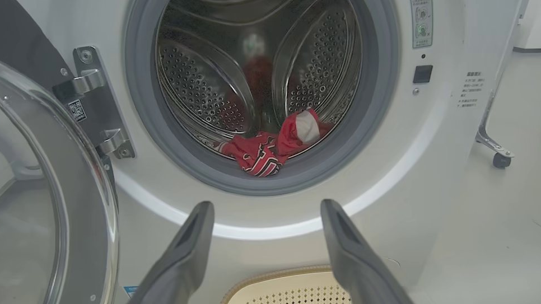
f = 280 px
The spot at [538, 238] appears at a camera distance of sixty-seven centimetres.
The depth of the spot at [229, 202] is forty centimetres.
Looking through the camera, the spot at [295, 127] is about forty-three centimetres away.
Along the camera's viewing axis, the spot at [69, 275] is twenty-three centimetres out.
